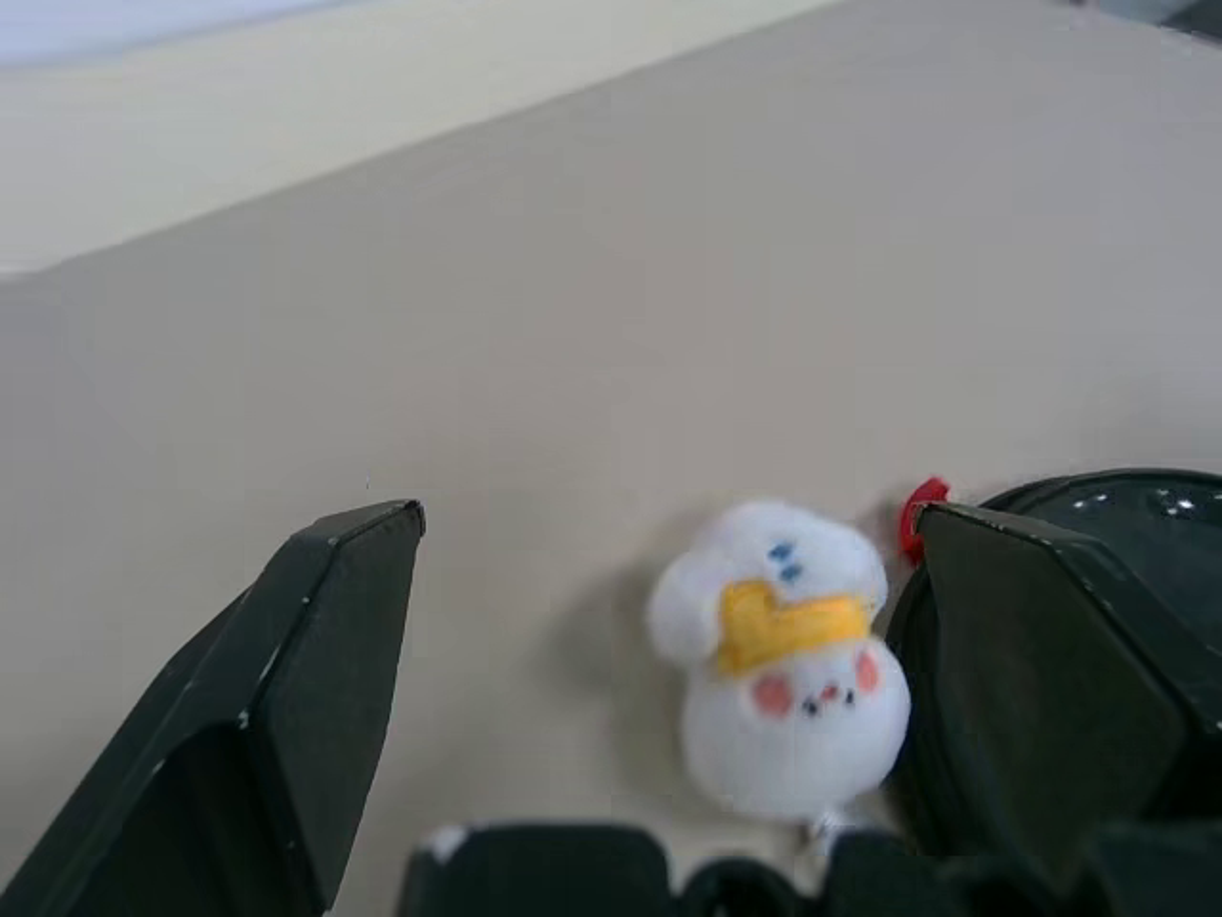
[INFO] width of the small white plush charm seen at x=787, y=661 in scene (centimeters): 5
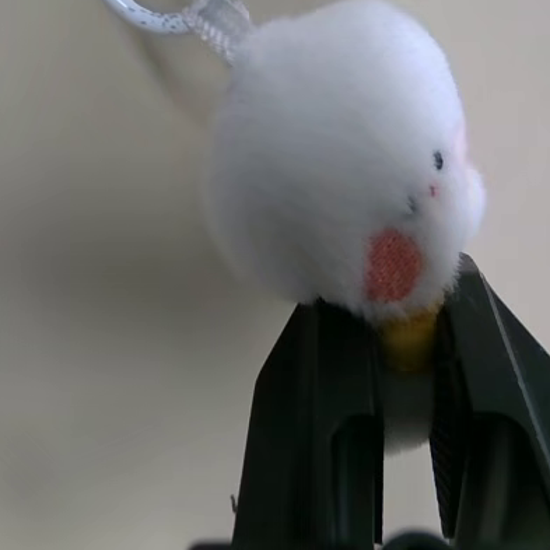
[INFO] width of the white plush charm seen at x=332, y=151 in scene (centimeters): 4
